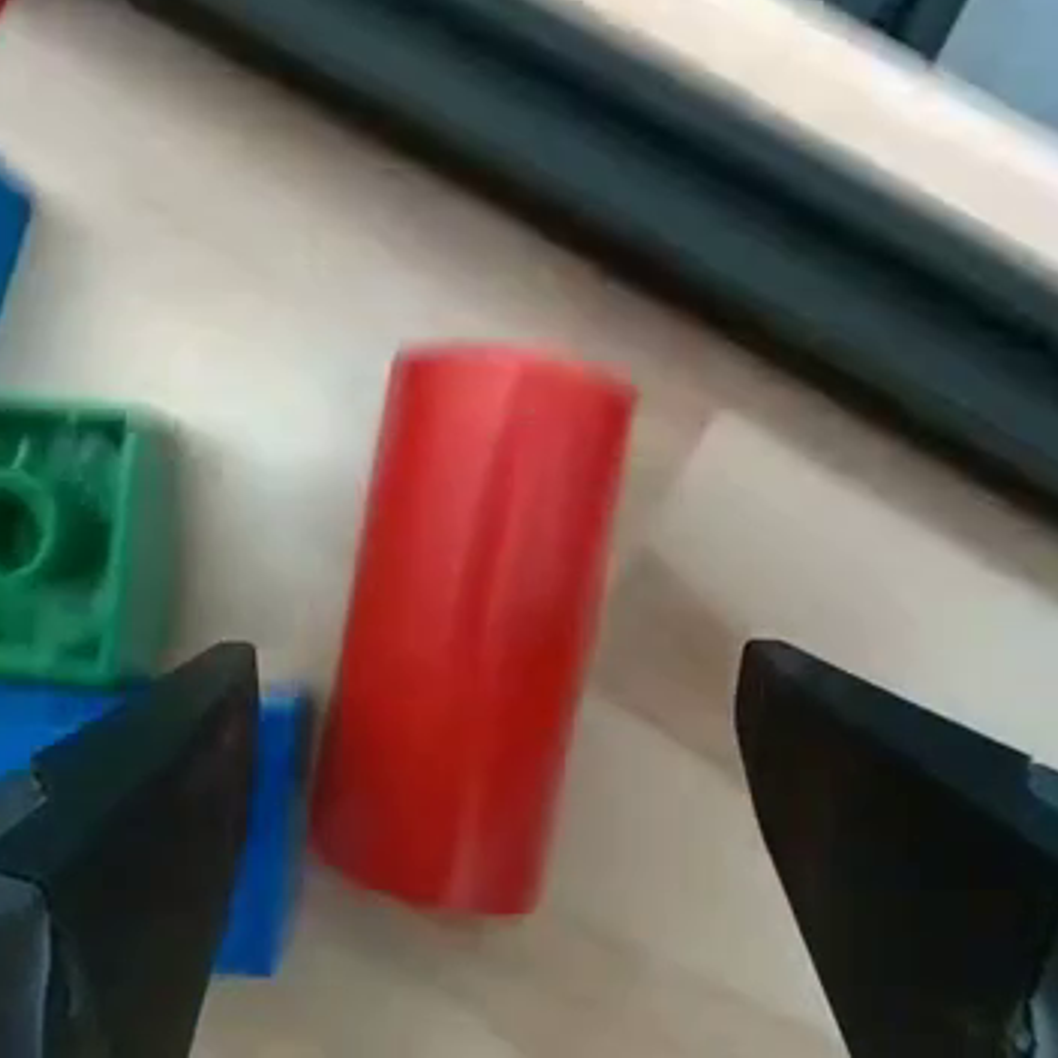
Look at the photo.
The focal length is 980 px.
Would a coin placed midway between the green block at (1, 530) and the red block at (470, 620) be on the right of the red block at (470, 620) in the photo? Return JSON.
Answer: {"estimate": "no"}
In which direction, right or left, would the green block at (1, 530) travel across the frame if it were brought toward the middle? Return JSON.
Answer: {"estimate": "right"}
